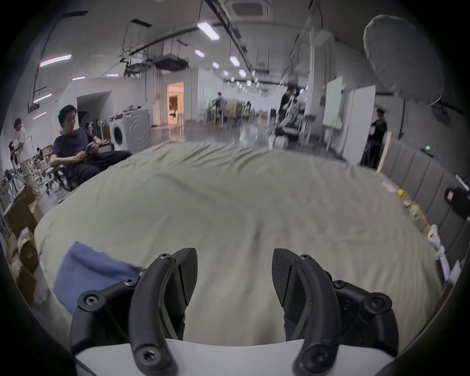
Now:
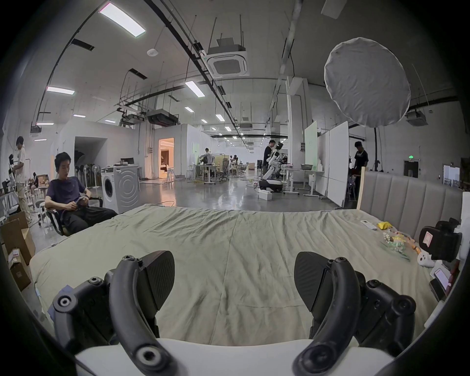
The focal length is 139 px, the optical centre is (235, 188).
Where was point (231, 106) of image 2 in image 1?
[247, 50]
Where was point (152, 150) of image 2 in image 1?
[160, 96]
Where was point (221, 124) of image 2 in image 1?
[235, 69]
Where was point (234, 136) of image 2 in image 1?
[248, 82]
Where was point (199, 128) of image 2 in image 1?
[211, 72]
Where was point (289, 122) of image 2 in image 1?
[310, 73]
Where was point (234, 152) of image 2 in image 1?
[247, 98]
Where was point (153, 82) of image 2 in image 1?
[159, 28]
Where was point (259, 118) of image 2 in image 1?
[277, 65]
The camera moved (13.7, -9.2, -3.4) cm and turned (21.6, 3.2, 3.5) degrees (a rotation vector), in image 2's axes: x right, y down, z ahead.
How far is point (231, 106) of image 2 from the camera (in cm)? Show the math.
Same point in image 1: (247, 50)
Lens distortion: too large to triangulate
Depth ≈ 704.0 cm
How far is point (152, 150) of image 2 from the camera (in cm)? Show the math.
Same point in image 1: (160, 96)
Lens distortion: too large to triangulate
Depth ≈ 661.5 cm
